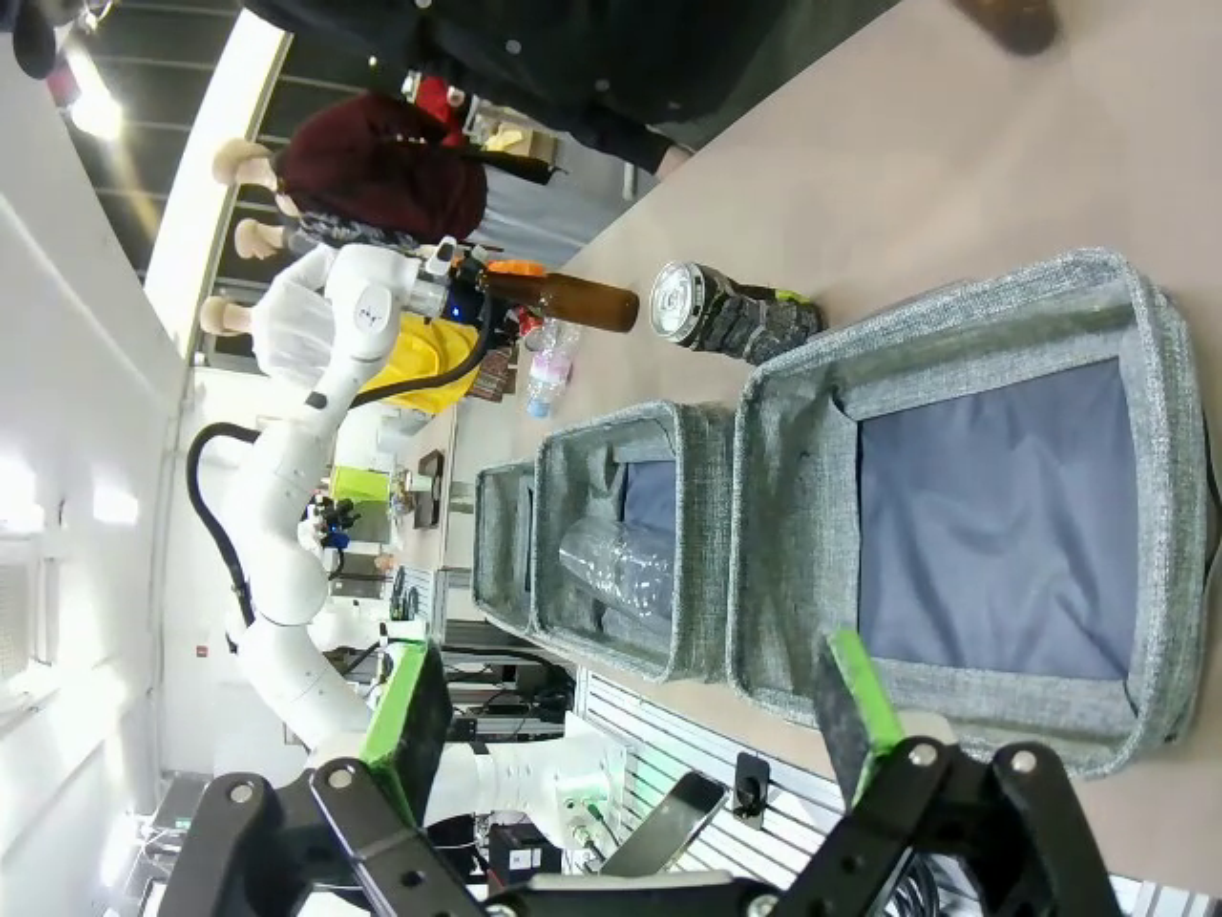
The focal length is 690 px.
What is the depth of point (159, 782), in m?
4.414
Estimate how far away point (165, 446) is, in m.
4.703
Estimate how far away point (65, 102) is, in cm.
276.8
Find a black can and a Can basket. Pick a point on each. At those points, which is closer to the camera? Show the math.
Black can: pixel (718, 310), depth ≈ 45.6 cm
Can basket: pixel (1169, 518), depth ≈ 19.9 cm
Depths: 19.9 < 45.6
Answer: Can basket
